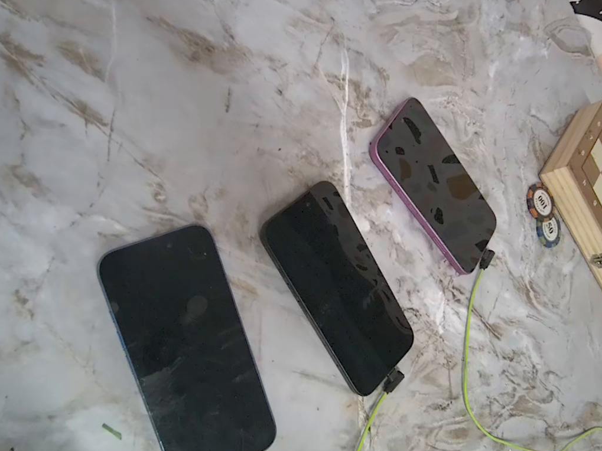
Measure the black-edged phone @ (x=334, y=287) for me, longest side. 14.7cm
